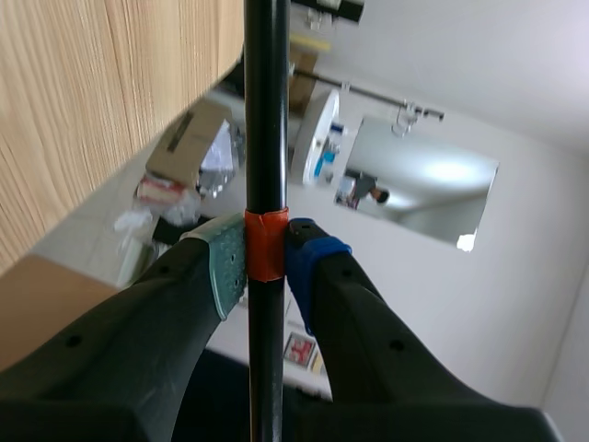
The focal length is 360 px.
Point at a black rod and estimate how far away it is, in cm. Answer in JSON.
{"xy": [265, 110], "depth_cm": 10.5}
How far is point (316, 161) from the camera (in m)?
2.177
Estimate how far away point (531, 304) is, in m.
2.182
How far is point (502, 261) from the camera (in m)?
2.210
